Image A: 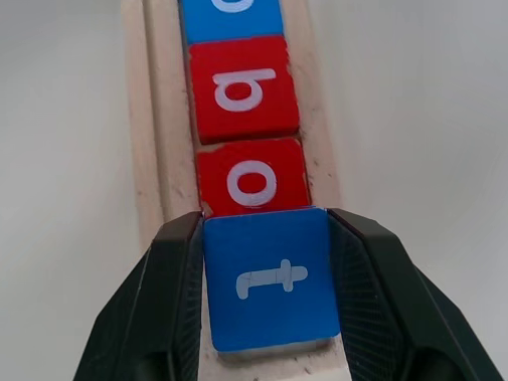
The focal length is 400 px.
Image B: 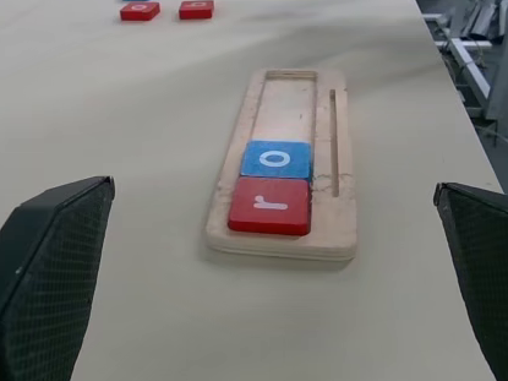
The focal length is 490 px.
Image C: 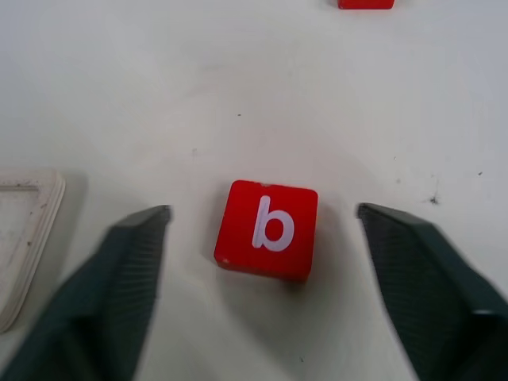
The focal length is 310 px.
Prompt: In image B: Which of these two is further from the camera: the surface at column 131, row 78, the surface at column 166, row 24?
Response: surface at column 166, row 24

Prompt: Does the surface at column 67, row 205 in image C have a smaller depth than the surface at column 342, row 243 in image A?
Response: no

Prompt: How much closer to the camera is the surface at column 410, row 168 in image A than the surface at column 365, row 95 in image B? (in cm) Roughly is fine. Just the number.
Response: 15

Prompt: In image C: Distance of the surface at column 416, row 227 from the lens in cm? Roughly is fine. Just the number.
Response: 7

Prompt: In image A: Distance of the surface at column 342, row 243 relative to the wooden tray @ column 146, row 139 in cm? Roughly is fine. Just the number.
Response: 7

